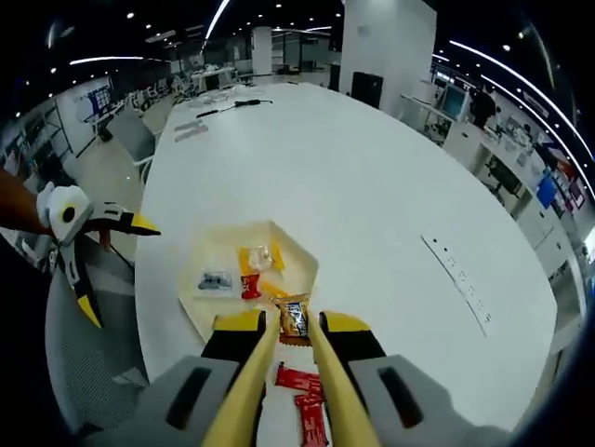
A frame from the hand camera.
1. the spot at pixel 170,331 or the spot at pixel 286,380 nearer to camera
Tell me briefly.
The spot at pixel 286,380 sits closer.
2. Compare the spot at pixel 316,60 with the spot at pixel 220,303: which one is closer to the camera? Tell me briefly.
Going with the spot at pixel 220,303.
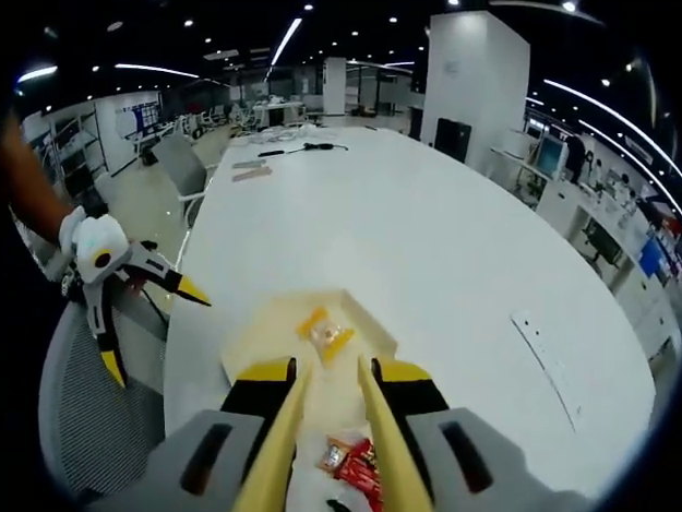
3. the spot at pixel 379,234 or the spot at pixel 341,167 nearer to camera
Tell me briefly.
The spot at pixel 379,234 sits closer.
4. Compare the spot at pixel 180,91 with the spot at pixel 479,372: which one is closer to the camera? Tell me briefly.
Going with the spot at pixel 479,372.
